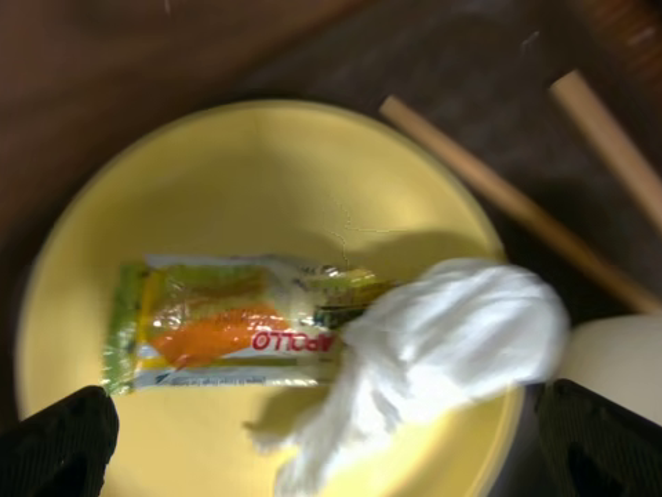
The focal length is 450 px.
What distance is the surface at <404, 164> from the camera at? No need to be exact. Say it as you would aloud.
Eighteen centimetres.
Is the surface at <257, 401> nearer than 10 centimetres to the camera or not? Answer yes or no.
No.
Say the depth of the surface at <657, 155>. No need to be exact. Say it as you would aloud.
Twenty-one centimetres.
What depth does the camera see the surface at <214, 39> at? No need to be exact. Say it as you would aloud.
Twenty centimetres.
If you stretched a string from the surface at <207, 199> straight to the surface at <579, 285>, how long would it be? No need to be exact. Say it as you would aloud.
Seventeen centimetres.
